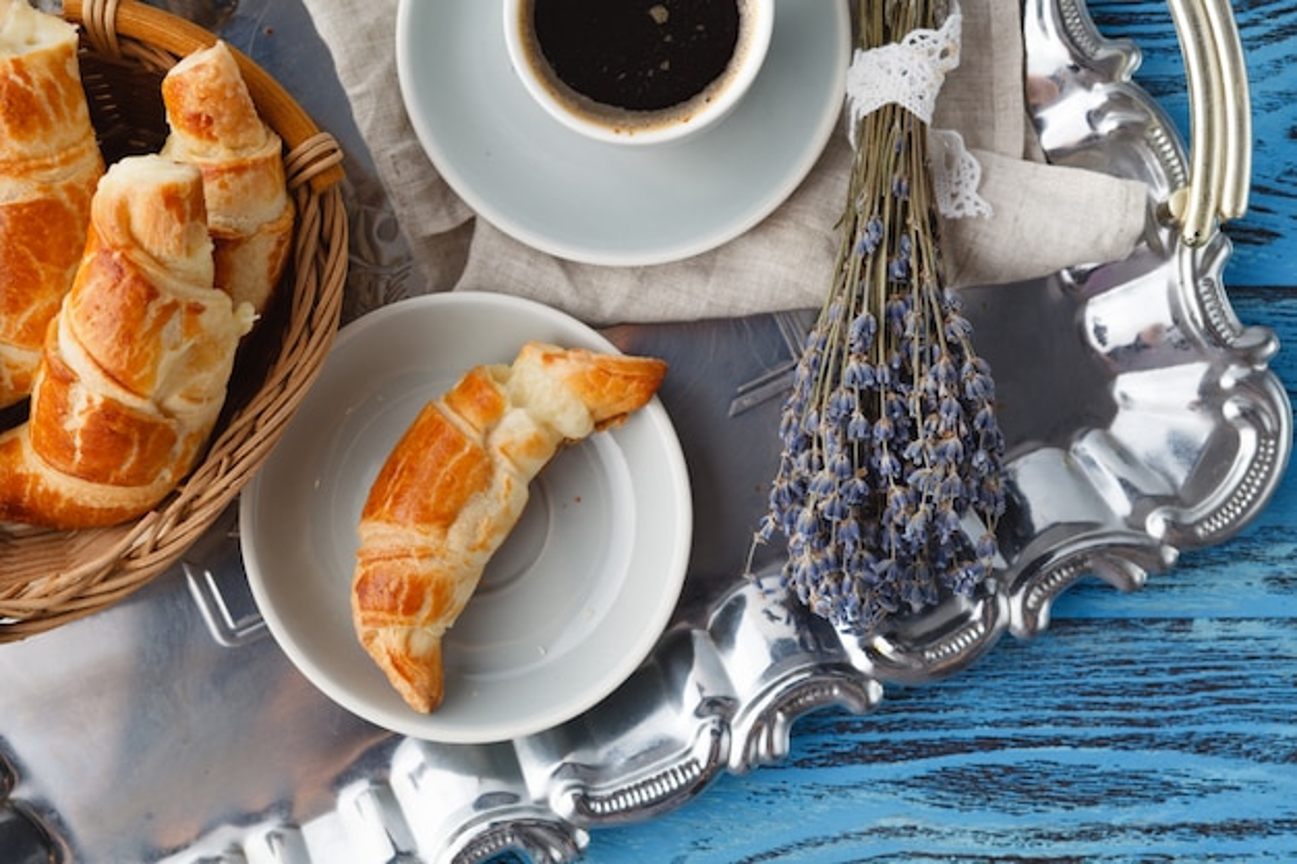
The width of the white saucer at [529, 587] is 15.1 centimeters.
Side to side, the width of the baked croissant at [469, 496] is about 4.5 centimeters.
